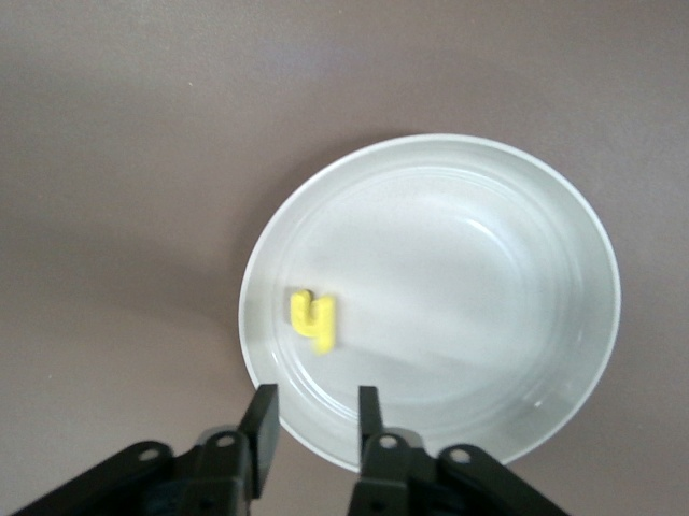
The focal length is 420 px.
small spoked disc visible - No
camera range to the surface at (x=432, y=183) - 21 cm
